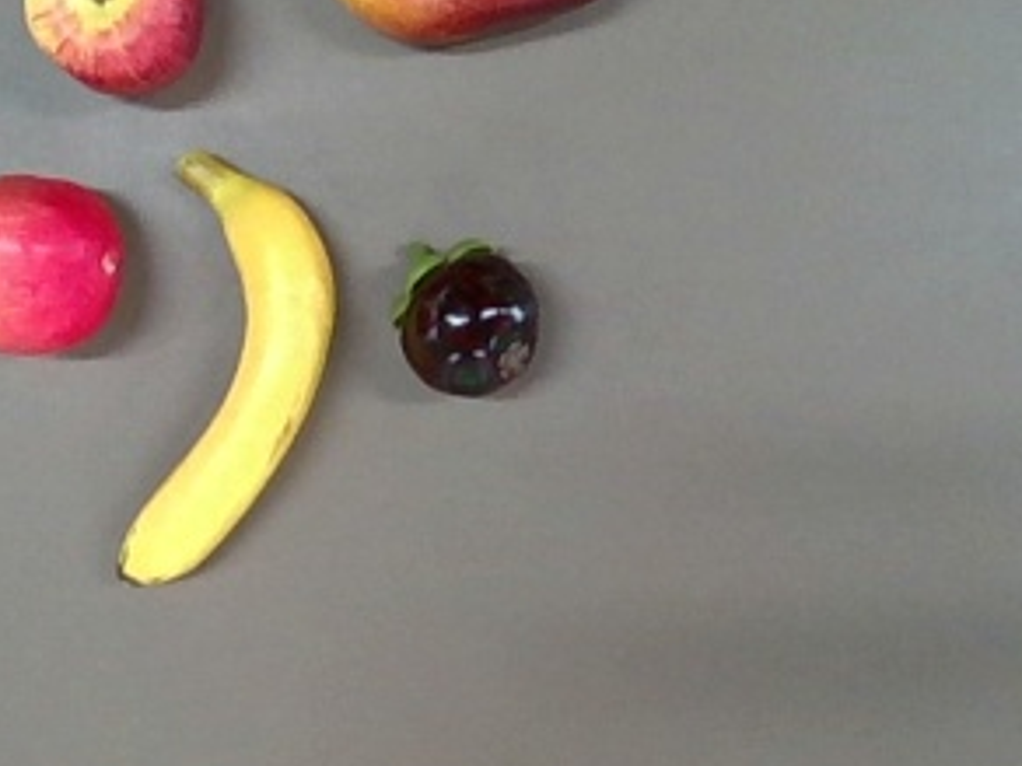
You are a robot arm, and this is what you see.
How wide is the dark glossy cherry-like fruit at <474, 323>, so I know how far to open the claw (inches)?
Approximately 2.4 in.

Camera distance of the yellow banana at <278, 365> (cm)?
Approximately 57.5 cm.

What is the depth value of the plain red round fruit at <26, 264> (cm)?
Approximately 54.1 cm.

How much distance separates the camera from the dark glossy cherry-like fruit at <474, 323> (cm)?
Approximately 55.5 cm.

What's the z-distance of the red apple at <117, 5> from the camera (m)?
Approximately 0.530 m.

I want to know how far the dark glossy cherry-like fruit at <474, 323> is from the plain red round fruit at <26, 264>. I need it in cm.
Approximately 18.1 cm.

